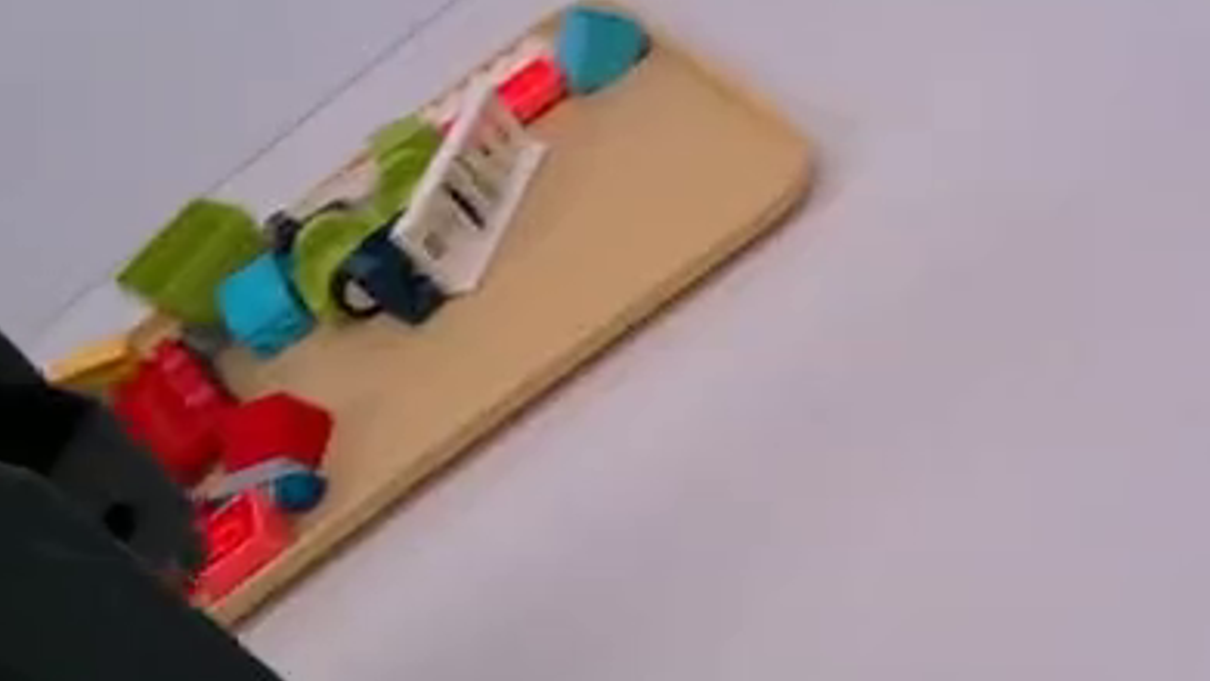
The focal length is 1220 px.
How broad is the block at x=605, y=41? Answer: Side to side, the width of the block at x=605, y=41 is about 1.7 inches.
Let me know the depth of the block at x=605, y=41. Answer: Judging by eye, the block at x=605, y=41 is 22.8 inches from the camera.
